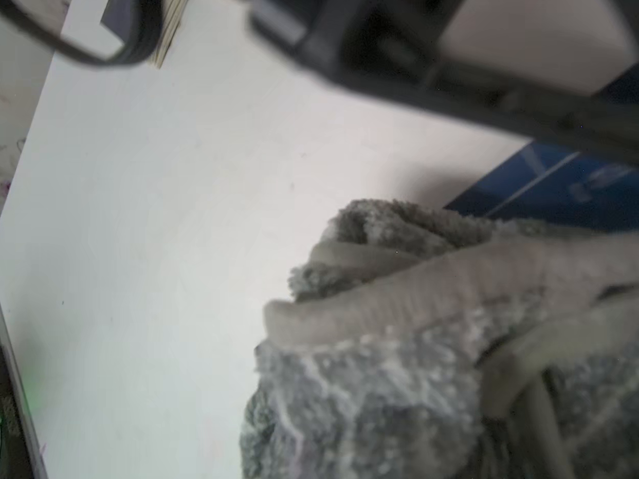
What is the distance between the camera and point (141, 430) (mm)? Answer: 204 millimeters.
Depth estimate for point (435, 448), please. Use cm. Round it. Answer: 6 centimeters.
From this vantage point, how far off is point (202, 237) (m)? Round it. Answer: 0.19 meters.
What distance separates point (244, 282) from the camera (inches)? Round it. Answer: 6 inches.
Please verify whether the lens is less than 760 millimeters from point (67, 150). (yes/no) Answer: Yes.
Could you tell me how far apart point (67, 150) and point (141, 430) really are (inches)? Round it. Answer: 10 inches.
